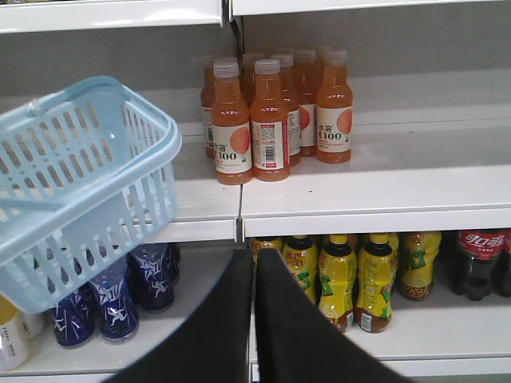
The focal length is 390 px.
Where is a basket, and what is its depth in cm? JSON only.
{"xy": [88, 151], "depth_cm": 62.5}
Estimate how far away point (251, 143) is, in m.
0.664
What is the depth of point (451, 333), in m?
0.728
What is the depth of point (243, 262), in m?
0.104
